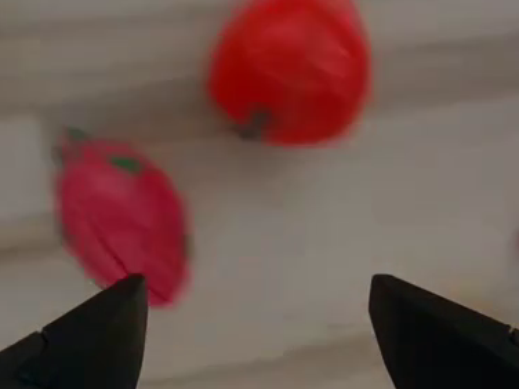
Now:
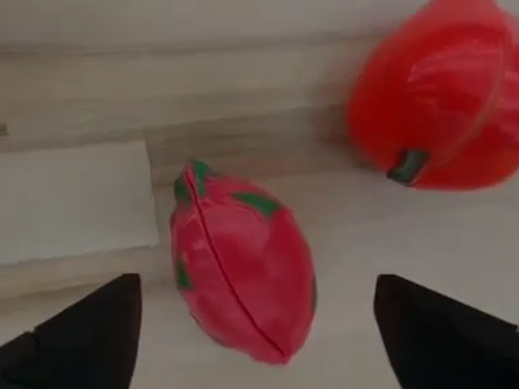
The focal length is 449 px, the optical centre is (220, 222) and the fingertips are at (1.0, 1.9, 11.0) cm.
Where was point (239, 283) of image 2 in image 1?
[106, 234]
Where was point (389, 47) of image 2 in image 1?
[235, 23]
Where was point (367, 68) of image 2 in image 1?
[221, 41]
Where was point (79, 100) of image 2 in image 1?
out of view
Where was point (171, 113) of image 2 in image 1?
[57, 88]
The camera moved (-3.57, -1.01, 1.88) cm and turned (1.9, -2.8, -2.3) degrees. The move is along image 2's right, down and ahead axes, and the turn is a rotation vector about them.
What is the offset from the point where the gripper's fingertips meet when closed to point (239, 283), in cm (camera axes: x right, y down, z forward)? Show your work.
In image 1: (106, 234)
Lens distortion: small
Corrected for the turn = (106, 234) rotated by (-1.9, 2.8, 2.3) degrees = (128, 245)
Parallax in x = 128 - 239 = -111 px
Pixels from centre = 128 - 220 = -92 px
Depth = (focal length · move right - pixels from centre · move ahead) / parallax = (449 · (-3.57) - (-92) · 1.88) / (-111) = (-1602.93 - (-172.96)) / (-111) = -1429.97 / (-111) = 12.9 cm
Right of the camera = (x - centre x) · depth / focal length = (239 - 220) · 12.9 / 449 = 0.5 cm
Down from the camera = (y - centre y) · depth / focal length = (283 - 222) · 12.9 / 449 = 1.8 cm
Offset = (right, down, depth) - fingertips = (0.5, 1.8, 12.9) - (1.0, 1.9, 11.0) = (-0.5, -0.1, 1.9) cm
If I closed now, would that point be between the fingertips? no
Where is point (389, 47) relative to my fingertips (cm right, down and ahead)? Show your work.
In image 1: (235, 23)
Lens distortion: small
Corrected for the turn = (235, 23) rotated by (-1.9, 2.8, 2.3) degrees = (264, 41)
Parallax in x = 264 - 389 = -125 px
Pixels from centre = 264 - 220 = 44 px
Depth = (focal length · move right - pixels from centre · move ahead) / parallax = (449 · (-3.57) - 44 · 1.88) / (-125) = (-1602.93 - 82.72) / (-125) = -1685.65 / (-125) = 13.5 cm
Right of the camera = (x - centre x) · depth / focal length = (389 - 220) · 13.5 / 449 = 5.1 cm
Down from the camera = (y - centre y) · depth / focal length = (47 - 222) · 13.5 / 449 = -5.3 cm
Offset = (right, down, depth) - fingertips = (5.1, -5.3, 13.5) - (1.0, 1.9, 11.0) = (4.1, -7.2, 2.5) cm
If I closed now, would that point be between the fingertips? no
